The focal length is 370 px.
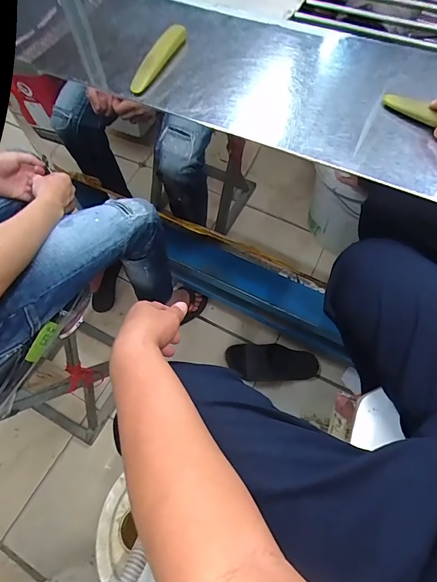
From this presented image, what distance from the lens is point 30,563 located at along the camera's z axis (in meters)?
0.955

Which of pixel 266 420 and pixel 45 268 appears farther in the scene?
pixel 45 268

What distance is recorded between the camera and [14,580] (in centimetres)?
93.1

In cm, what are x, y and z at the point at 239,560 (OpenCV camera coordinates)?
(1.2, 15.8, 21.8)

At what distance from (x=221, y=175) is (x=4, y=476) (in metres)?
1.476

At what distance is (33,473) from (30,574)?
23.6cm

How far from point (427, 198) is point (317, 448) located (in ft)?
1.127

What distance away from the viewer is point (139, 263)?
80.6cm

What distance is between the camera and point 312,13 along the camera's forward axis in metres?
0.757

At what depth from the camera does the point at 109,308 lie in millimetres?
1271

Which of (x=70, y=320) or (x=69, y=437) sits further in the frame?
(x=69, y=437)

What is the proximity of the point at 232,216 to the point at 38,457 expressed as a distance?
1.002m

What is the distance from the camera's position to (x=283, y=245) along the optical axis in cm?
158.4

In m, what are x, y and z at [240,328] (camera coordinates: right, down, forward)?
(0.073, 0.125, 1.246)

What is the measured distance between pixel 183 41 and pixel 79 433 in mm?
1004

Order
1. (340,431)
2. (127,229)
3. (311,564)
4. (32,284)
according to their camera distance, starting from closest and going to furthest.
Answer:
(311,564)
(32,284)
(127,229)
(340,431)

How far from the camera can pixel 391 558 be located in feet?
1.057

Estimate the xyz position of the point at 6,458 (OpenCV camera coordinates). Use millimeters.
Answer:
(-610, 483, 1077)

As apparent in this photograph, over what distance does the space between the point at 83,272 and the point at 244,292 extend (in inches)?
20.21

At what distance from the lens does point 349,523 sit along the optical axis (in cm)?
33.2

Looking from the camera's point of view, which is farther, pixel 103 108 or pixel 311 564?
pixel 103 108

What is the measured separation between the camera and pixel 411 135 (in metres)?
0.537

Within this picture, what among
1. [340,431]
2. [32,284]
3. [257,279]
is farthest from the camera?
[257,279]
